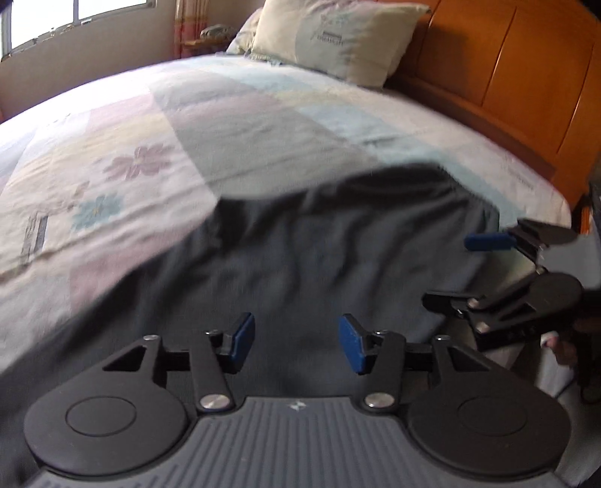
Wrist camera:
- Tell me the distance from the camera to the surface at (x=290, y=64). (Unit: centimetres)
- roughly 89.4 cm
- The surface at (x=523, y=168) to the surface at (x=274, y=356), how far in centimetres?
- roughly 70.9 cm
- Find the depth of the surface at (x=242, y=242). (Unit: centimetres)
- roughly 23.4 cm
- Need to know if the surface at (x=153, y=50) is further from the camera than the surface at (x=523, y=168). Reply YES or NO.
- YES
- What's the distance between the surface at (x=242, y=242) and the surface at (x=290, y=64) in centimetres?
- roughly 97.1 cm
- How much distance separates the camera from the surface at (x=252, y=61) in centimetres?
- roughly 99.3 cm
